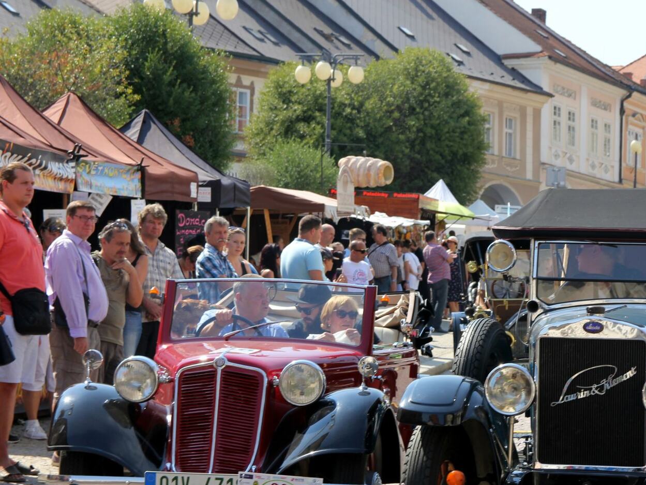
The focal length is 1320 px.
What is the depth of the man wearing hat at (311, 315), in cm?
782.8
